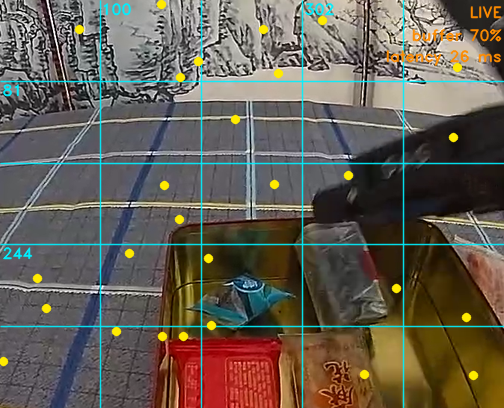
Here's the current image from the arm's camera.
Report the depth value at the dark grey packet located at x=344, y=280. 26.0 cm
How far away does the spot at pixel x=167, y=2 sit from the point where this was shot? 66.4 cm
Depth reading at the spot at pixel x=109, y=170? 45.7 cm
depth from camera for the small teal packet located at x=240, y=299 25.8 cm
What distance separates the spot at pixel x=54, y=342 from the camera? 25.7 cm
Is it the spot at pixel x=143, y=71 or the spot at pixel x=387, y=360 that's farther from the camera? the spot at pixel x=143, y=71
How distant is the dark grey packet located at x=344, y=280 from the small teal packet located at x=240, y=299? 6.2 cm
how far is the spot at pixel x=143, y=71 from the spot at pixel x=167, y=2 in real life 12.5 cm
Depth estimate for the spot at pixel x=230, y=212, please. 38.6 cm
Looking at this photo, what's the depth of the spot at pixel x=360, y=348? 23.8 cm
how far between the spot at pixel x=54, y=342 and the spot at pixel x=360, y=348 18.4 cm
